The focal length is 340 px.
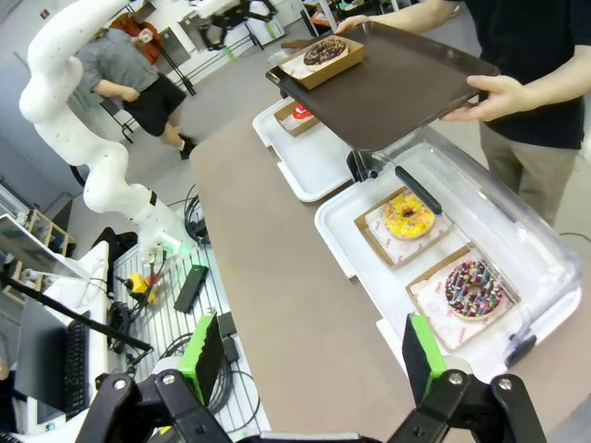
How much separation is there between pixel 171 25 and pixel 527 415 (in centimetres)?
438.6

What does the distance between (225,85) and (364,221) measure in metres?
3.400

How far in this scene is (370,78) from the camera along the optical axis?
0.544 meters

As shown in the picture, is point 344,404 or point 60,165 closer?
point 344,404

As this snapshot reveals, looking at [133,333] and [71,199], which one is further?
[71,199]

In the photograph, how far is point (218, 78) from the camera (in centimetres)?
376.6

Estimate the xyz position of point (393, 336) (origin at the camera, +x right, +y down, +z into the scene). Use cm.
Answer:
(15.0, 17.6, 48.3)

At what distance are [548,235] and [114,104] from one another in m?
4.491

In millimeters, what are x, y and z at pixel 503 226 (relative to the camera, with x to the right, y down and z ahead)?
(265, 5, 376)

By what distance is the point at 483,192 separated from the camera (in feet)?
1.324

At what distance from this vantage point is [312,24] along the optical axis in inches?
128.87

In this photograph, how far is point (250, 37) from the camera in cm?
390.0

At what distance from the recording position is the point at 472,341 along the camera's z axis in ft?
1.396

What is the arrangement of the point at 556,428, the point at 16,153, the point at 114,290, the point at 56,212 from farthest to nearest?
the point at 56,212
the point at 16,153
the point at 114,290
the point at 556,428

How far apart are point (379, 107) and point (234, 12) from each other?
0.302 m

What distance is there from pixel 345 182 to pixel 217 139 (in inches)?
22.16

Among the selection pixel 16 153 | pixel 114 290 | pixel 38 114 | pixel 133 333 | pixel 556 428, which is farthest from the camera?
pixel 16 153

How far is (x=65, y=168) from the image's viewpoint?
3.722 metres

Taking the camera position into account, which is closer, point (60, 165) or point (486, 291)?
point (486, 291)

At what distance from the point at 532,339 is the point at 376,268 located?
297 millimetres

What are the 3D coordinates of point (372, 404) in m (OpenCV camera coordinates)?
(0.118, 0.278, 0.455)

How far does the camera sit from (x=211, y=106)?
333.2cm

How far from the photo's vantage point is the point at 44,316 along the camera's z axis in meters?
0.927
